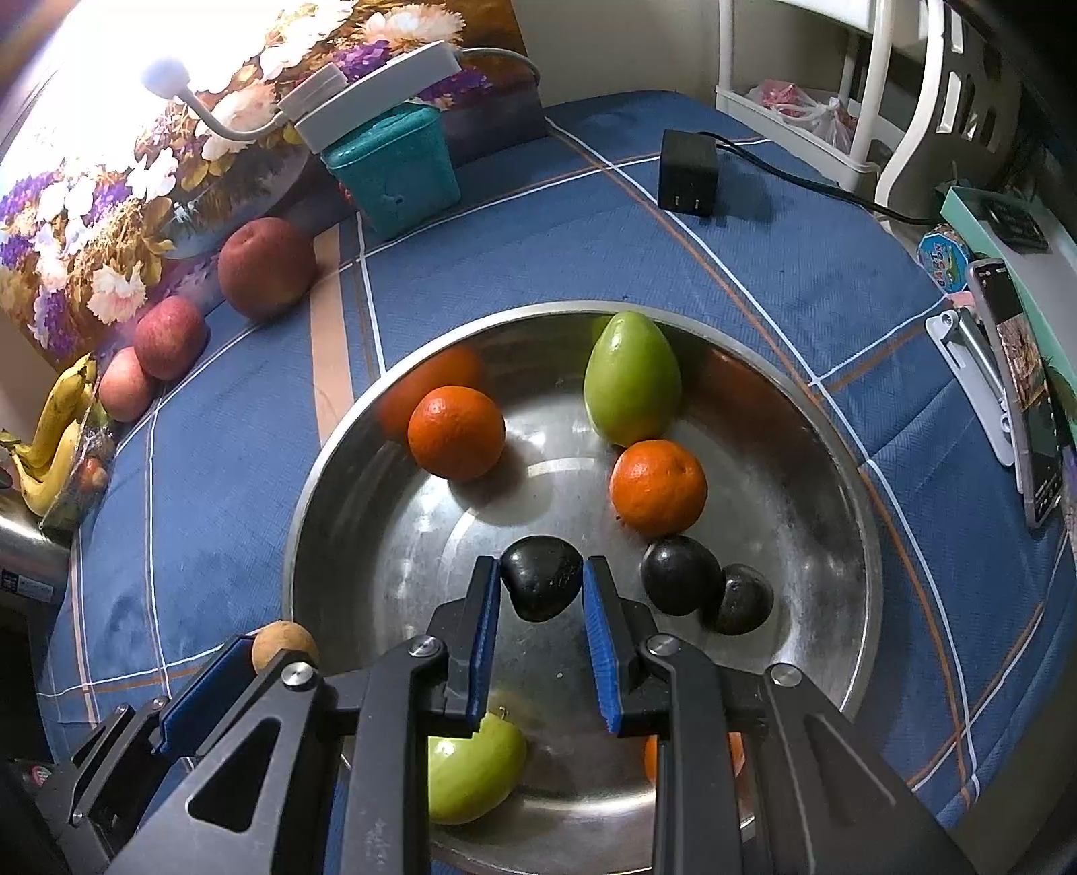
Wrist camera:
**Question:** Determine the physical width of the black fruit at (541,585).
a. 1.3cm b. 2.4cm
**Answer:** b

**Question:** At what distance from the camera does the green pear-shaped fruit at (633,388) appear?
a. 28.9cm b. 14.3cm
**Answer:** b

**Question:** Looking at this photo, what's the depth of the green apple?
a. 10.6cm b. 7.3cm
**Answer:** a

